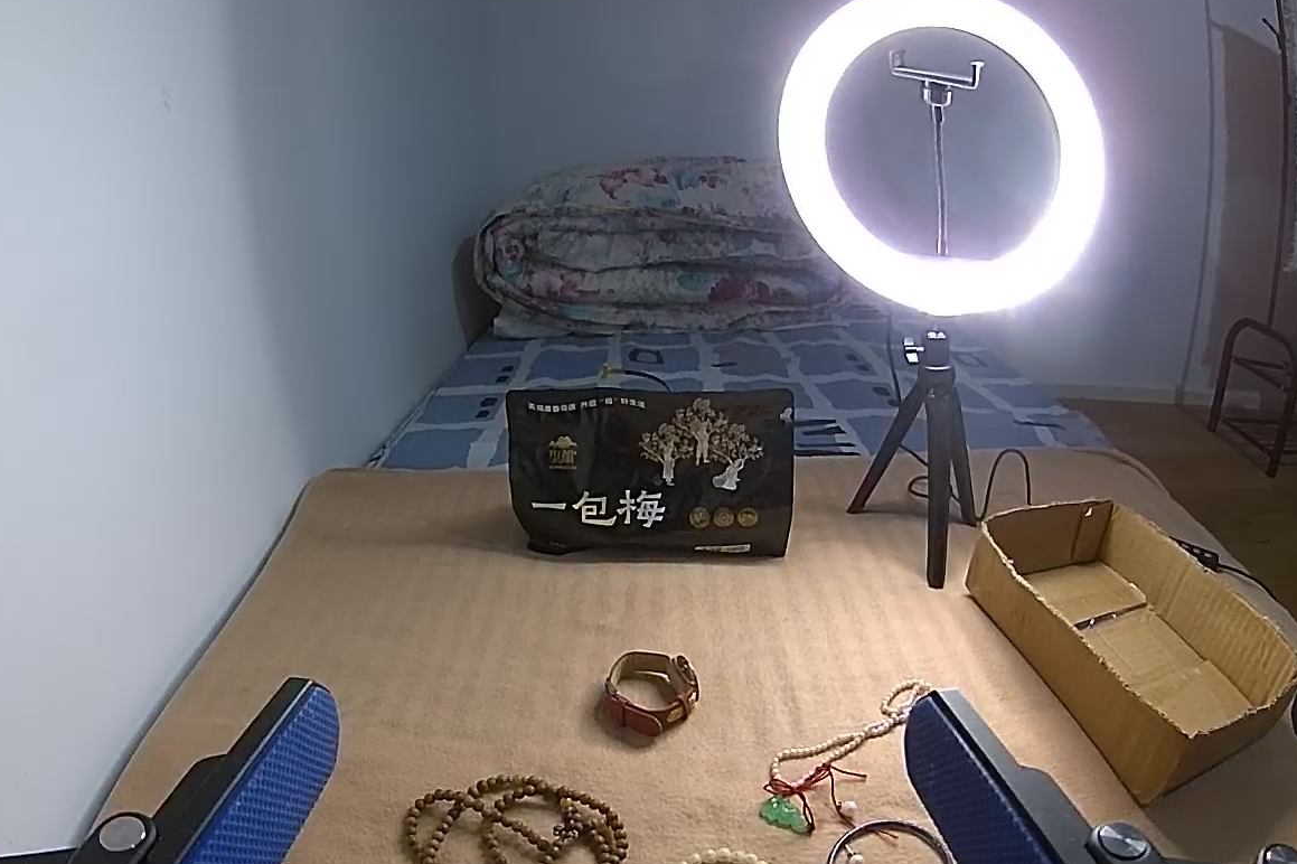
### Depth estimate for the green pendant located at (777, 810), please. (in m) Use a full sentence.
The green pendant located at (777, 810) appears at a camera distance of 0.344 metres.

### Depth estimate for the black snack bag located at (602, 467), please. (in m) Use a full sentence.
The black snack bag located at (602, 467) appears at a camera distance of 0.565 metres.

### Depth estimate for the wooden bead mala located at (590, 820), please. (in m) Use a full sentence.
The wooden bead mala located at (590, 820) appears at a camera distance of 0.342 metres.

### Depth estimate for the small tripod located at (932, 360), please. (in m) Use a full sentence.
The small tripod located at (932, 360) appears at a camera distance of 0.508 metres.

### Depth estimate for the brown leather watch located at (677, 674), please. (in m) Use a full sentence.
The brown leather watch located at (677, 674) appears at a camera distance of 0.431 metres.

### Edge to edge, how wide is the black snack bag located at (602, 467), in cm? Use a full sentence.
The physical width of the black snack bag located at (602, 467) comes out to 13.0 centimetres.

